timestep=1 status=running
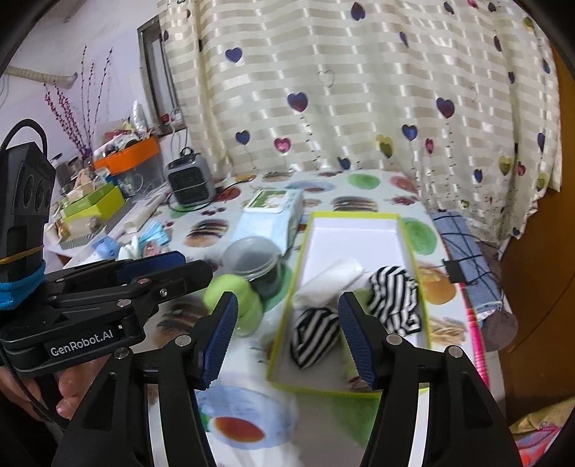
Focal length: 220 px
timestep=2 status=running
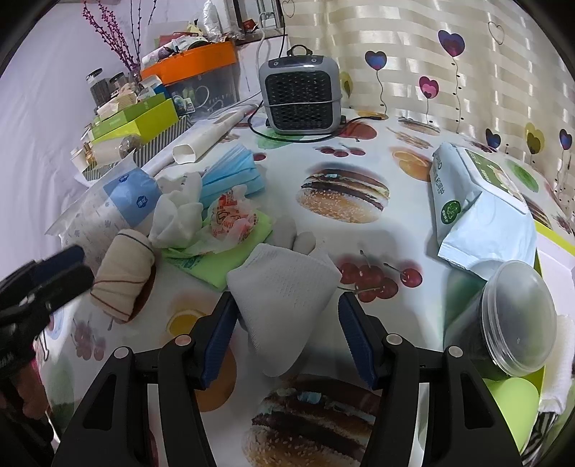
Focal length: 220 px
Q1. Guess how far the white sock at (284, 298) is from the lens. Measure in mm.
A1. 109 mm

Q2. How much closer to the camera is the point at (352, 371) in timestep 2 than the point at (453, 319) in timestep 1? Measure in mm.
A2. 86 mm

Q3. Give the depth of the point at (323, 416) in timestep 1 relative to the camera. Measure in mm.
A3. 154 mm

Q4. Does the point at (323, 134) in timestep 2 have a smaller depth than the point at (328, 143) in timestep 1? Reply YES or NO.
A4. YES

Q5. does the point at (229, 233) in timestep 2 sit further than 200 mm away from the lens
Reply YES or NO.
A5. NO

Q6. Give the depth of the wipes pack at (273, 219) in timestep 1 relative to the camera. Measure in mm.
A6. 325 mm

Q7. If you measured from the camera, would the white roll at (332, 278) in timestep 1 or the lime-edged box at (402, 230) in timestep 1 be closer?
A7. the white roll

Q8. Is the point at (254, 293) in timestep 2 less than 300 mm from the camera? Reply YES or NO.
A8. YES

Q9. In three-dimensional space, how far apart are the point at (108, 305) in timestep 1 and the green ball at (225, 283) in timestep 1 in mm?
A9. 161 mm

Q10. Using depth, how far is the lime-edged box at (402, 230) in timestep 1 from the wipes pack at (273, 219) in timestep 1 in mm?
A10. 200 mm

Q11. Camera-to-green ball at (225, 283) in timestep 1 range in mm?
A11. 229 mm

